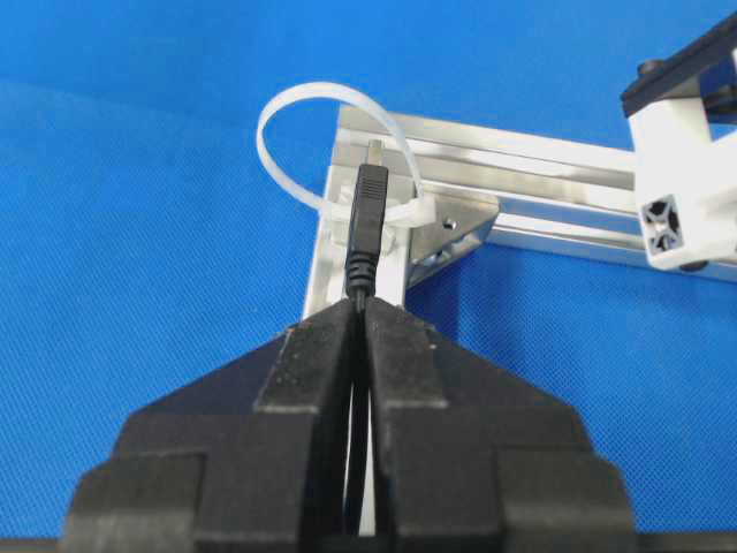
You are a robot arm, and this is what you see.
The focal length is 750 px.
Give the depth of the surface at 197,356 relative to the camera. Roughly is fine.

23 centimeters.

For this image, determine the depth of the surface at 723,243. Roughly is fine.

13 centimeters.

Which one's further back, the surface at 663,407 or the surface at 645,197?

The surface at 663,407.

